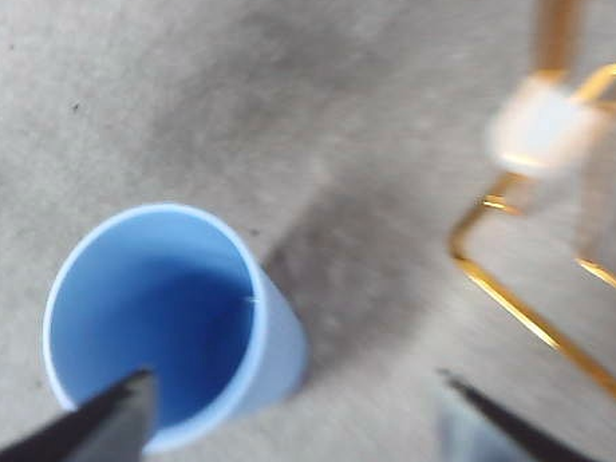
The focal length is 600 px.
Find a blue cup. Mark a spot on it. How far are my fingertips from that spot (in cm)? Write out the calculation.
Where the fingertips would meet: pixel (307, 412), depth ≈ 12.3 cm
Blue cup: pixel (162, 292), depth ≈ 26.6 cm
Forward = object depth - fingertip depth = 26.6 - 12.3 = 14.3 cm
Right of the fingertips ≈ -6.3 cm
Down from the fingertips ≈ -1.8 cm
Straight-line distance = √(forward² + right² + down²) = √(14.3² + (-6.3)² + (-1.8)²) = 15.7 cm
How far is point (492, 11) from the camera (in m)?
0.32
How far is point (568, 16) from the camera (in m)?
0.18
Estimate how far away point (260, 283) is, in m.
0.20
